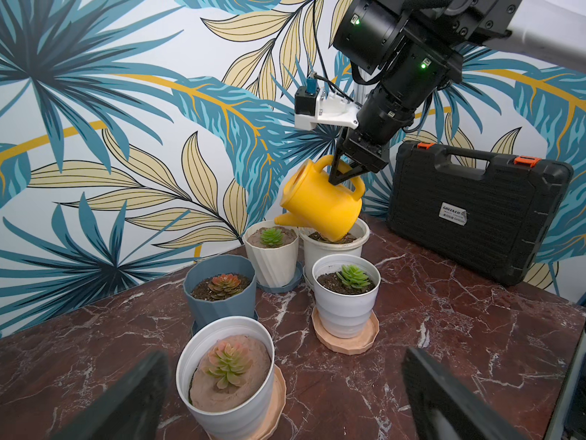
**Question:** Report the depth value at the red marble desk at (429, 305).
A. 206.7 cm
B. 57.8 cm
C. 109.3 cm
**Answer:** B. 57.8 cm

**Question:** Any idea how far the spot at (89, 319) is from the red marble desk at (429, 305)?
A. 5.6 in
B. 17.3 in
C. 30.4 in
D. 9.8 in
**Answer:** C. 30.4 in

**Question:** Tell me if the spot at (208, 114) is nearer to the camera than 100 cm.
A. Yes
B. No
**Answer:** A. Yes

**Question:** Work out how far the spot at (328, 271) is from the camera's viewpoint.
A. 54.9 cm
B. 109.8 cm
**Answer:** A. 54.9 cm

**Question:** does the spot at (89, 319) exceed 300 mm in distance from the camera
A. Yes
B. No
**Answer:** A. Yes

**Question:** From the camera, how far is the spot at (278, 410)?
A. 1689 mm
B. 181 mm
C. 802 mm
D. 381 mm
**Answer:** D. 381 mm

